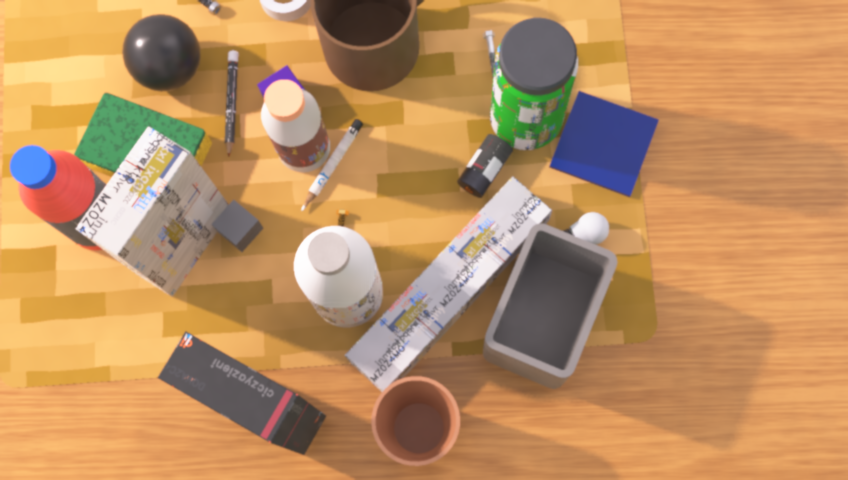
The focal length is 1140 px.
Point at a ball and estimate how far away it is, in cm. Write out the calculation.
Position in the image: (161, 52)
Opposite edges: (144, 18), (178, 87)
Size in the image = √((178 - 144)² + (87 - 18)²) = 77 px
Real size ≈ 6.4 cm
Distance from the camera = focal length · real size / size in the image = 1140 · 6.4 / 77 = 94.8 cm
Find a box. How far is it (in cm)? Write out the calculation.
Position in the image: (448, 286)
Opposite edges: (365, 375), (534, 195)
Size in the image = √((534 - 365)² + (375 - 195)²) = 247 px
Real size ≈ 20.4 cm
Distance from the camera = focal length · real size / size in the image = 1140 · 20.4 / 247 = 94.2 cm
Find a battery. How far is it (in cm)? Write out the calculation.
Position in the image: (485, 165)
Opposite edges: (467, 191), (502, 139)
Size in the image = √((502 - 467)² + (191 - 139)²) = 63 px
Real size ≈ 5.4 cm
Distance from the camera = focal length · real size / size in the image = 1140 · 5.4 / 63 = 97.7 cm
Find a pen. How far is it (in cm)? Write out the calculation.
Position in the image: (333, 161)
Opposite edges: (301, 210), (360, 120)
Size in the image = √((360 - 301)² + (210 - 120)²) = 108 px
Real size ≈ 9.5 cm
Distance from the camera = focal length · real size / size in the image = 1140 · 9.5 / 108 = 100.3 cm
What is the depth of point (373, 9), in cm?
103.1
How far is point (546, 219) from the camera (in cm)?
96.4
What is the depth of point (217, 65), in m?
1.03
